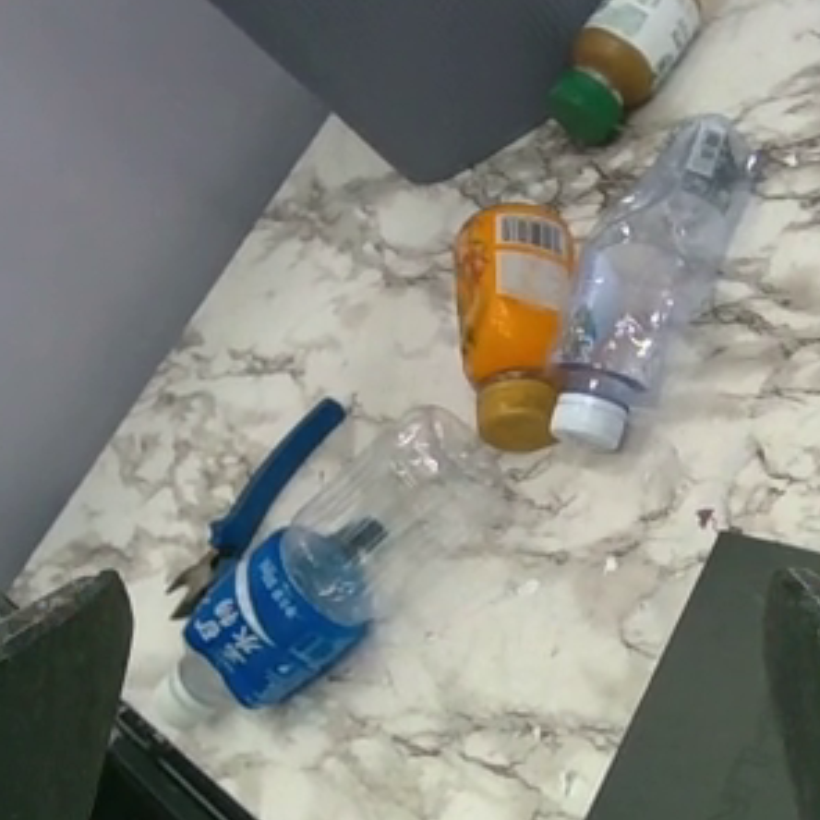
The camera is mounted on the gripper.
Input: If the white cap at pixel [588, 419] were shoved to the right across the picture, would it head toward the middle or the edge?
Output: The edge
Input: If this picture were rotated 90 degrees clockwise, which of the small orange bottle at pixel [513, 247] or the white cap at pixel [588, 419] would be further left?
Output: The white cap
